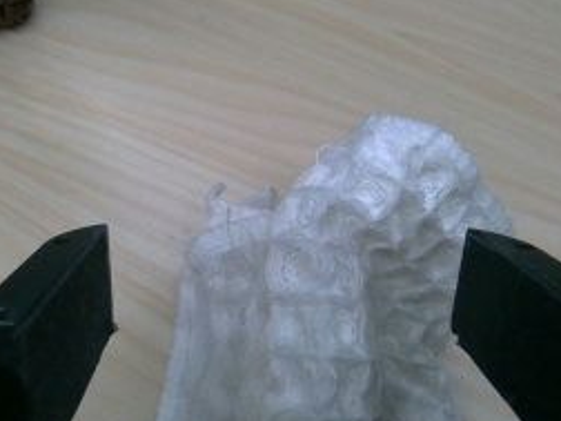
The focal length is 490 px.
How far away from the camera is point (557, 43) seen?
24.1cm

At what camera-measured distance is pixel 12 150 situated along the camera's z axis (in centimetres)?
16.4

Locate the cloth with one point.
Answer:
(343, 310)

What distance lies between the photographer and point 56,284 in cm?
6.7

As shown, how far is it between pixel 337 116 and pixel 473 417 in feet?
0.376

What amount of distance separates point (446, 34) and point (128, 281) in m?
0.182

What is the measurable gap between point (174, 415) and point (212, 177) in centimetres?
8.0

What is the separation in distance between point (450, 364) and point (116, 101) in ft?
0.486

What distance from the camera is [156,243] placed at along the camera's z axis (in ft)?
0.509

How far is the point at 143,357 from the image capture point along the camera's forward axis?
137 millimetres

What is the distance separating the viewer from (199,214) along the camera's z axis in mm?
163

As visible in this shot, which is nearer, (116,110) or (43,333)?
(43,333)

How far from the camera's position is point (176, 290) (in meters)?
0.148

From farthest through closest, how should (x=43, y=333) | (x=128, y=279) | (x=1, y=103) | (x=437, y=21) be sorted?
(x=437, y=21) → (x=1, y=103) → (x=128, y=279) → (x=43, y=333)

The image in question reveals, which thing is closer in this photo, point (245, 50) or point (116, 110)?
point (116, 110)

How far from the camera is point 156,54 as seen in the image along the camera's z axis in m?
0.197

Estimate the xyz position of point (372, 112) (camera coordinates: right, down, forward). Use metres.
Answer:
(0.037, -0.039, 0.200)

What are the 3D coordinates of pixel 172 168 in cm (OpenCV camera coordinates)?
(-3.9, -1.5, 17.1)
